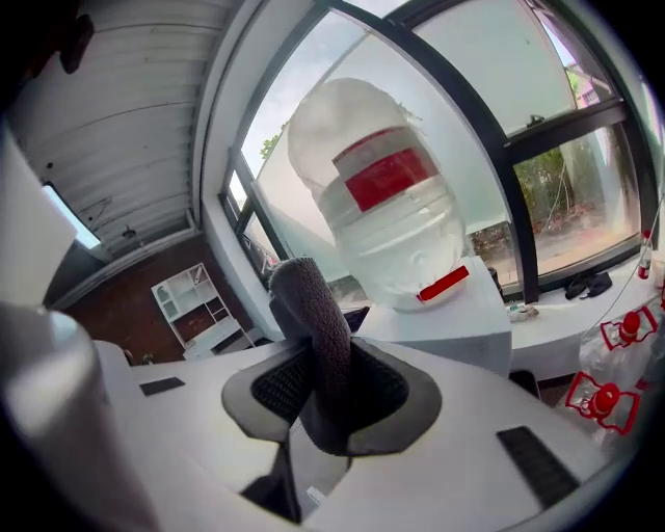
Q: Looking at this photo, what's the depth of point (x=321, y=194) in m? A rough figure will do.
A: 0.3
Q: Camera-to-point (x=427, y=328) range in m? A rough figure will do.
A: 0.2
Q: Please tell me the depth of point (x=230, y=289) as seen from the camera. (in m) A rough figure will do.
A: 2.6
Q: Please give distance of point (x=204, y=345) from point (x=427, y=328). (in m) A rough figure will do.
A: 3.1
Q: distance from camera to point (x=204, y=345) in m? A rough figure will do.
A: 1.9
Q: Quick one: depth of point (x=266, y=202) in m? A rough figure will do.
A: 1.5
Q: Of point (x=227, y=207) and point (x=284, y=295), which sits deeper in the scene?
A: point (x=227, y=207)
